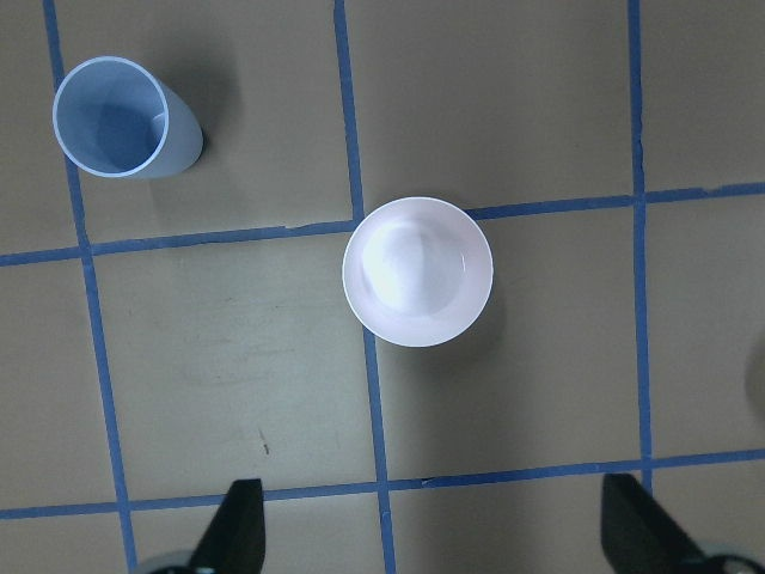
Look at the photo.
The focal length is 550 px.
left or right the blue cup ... left
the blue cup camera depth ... 45.0 cm
